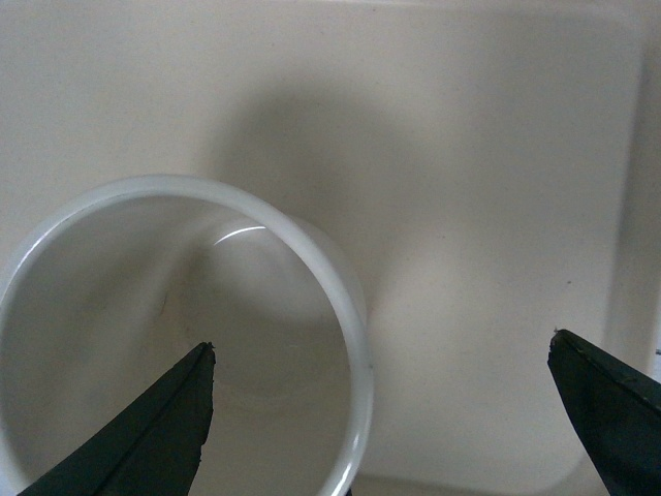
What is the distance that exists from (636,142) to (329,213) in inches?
4.81

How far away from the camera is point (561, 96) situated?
0.523ft

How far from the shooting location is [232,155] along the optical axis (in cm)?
17.2

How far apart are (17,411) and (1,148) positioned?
0.475 feet

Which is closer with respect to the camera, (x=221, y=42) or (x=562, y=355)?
(x=562, y=355)

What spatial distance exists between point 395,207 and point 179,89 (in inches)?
4.09

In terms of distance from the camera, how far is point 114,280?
0.126 meters

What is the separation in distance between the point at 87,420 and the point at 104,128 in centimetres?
12.4

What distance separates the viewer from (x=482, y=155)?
0.162m

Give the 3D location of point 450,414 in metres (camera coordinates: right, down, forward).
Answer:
(0.049, 0.066, 0.167)

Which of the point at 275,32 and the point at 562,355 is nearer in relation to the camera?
the point at 562,355

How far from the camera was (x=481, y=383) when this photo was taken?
0.542 feet

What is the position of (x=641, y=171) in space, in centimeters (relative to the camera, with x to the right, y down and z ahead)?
(12.0, -3.2, 15.7)

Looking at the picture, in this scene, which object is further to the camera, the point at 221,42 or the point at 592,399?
the point at 221,42

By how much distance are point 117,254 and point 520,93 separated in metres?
0.156

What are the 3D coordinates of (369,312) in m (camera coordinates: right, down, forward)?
(0.016, 0.024, 0.168)

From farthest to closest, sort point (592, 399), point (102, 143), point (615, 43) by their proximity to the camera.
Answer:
1. point (102, 143)
2. point (615, 43)
3. point (592, 399)

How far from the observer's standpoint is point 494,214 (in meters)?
0.163

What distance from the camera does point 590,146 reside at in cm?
15.9

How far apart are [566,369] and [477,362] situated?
7.5cm

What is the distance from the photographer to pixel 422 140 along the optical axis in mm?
164

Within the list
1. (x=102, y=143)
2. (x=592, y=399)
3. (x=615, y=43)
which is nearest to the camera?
(x=592, y=399)

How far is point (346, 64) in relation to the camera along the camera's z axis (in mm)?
166
